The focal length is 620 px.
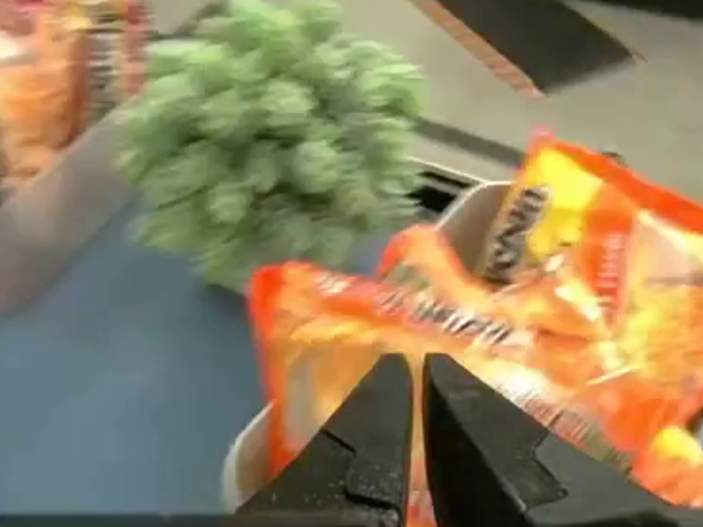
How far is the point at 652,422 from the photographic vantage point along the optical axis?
7.66 inches

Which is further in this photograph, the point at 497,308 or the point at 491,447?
the point at 497,308

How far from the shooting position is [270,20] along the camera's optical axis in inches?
10.15

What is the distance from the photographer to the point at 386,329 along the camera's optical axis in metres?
0.195

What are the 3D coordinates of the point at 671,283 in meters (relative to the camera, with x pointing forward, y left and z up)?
(0.237, -0.123, -0.008)

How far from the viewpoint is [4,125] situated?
13.03 inches

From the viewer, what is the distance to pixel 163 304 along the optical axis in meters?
0.344

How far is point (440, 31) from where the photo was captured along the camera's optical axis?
2120 mm

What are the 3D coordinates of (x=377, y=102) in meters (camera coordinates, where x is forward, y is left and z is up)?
(0.282, -0.012, 0.072)

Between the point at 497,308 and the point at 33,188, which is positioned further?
the point at 33,188

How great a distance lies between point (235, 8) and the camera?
0.926 feet

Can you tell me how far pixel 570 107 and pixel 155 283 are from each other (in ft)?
5.845

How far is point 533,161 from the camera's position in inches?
10.56

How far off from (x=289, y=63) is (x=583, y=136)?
1717 mm

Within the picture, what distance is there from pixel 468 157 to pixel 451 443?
169.0 centimetres

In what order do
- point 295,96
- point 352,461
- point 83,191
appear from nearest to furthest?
point 352,461
point 295,96
point 83,191

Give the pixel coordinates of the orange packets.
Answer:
(583, 304)

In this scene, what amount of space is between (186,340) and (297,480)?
278mm
